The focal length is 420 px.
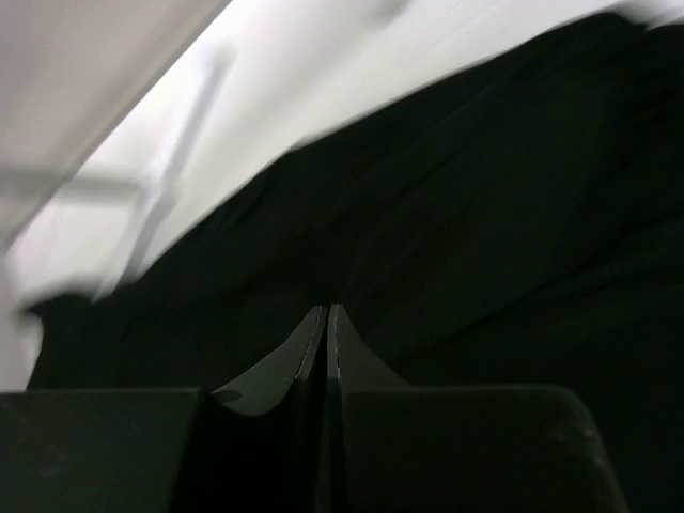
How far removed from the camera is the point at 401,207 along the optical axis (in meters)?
0.331

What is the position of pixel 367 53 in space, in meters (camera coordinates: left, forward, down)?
(-0.020, 0.370, -0.181)

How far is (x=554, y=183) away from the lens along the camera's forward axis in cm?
27.2

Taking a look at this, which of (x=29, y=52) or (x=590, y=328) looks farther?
(x=29, y=52)

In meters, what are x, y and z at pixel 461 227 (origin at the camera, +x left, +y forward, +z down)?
(-0.085, 0.306, -0.024)

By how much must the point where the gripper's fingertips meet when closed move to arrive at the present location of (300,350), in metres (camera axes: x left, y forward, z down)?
(0.005, -0.049, 0.002)

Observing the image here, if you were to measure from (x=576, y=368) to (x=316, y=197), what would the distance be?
0.240 meters

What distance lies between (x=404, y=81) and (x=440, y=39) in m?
0.042

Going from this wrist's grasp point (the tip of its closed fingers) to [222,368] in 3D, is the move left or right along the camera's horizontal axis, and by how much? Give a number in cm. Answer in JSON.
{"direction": "left", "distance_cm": 12.2}

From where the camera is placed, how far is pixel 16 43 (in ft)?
1.489

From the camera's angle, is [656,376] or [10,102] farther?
[10,102]

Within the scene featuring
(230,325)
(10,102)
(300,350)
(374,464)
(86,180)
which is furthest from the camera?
(86,180)

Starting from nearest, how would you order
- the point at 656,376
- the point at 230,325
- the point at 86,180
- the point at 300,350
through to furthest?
the point at 300,350
the point at 656,376
the point at 230,325
the point at 86,180

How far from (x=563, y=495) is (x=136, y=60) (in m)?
0.632

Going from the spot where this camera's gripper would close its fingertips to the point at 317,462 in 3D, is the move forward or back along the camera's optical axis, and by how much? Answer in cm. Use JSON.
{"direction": "back", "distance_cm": 9.6}

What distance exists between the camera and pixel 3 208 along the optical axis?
732 millimetres

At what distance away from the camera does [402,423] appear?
0.104ft

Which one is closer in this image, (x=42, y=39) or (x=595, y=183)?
(x=595, y=183)

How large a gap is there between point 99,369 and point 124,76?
39.5 centimetres

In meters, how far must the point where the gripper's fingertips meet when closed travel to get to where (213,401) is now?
0.115

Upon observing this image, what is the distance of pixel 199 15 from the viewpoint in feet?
1.600

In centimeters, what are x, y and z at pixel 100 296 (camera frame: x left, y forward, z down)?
(33.5, 57.8, 5.1)

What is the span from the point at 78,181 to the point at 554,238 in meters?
0.648

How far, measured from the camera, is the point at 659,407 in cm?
24.7

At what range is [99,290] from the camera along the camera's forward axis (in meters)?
0.588

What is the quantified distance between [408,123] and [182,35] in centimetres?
33.8

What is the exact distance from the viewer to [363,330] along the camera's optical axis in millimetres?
347
